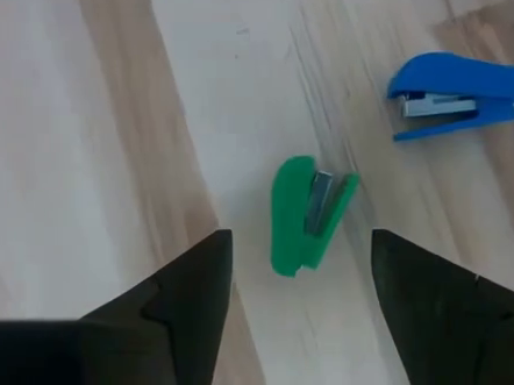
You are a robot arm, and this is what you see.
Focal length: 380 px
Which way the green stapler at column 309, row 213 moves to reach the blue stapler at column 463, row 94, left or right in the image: right.
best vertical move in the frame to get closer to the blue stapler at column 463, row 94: up
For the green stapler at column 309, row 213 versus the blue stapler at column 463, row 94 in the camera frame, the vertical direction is down.
